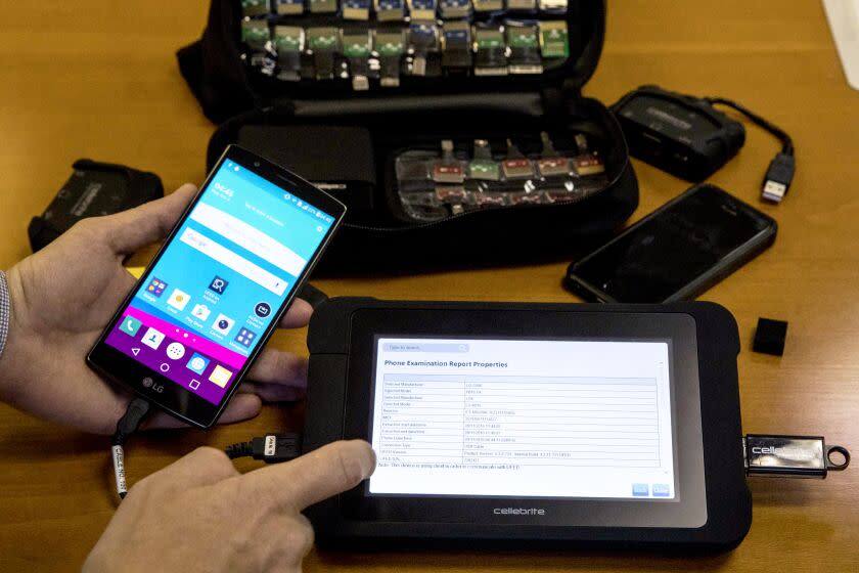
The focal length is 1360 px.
I want the one farther from the camera, the black forensic tablet device near (531,425) or the usb cable near (780,160). Answer: the usb cable
What's the camera's distance to the lg smartphone near (218,287)? Answer: roughly 29.3 in
Of the two, the spot at pixel (856,142) and the tablet screen near (522,420), which one is farther back? Answer: the spot at pixel (856,142)
Guess how far the spot at pixel (35,465) is from the lens. Answer: roughly 29.1 in
Find the depth of the spot at pixel (200,466). Answer: roughly 26.3 in
Give me the range from the camera to the spot at pixel (841,260). Answer: roughly 32.4 in
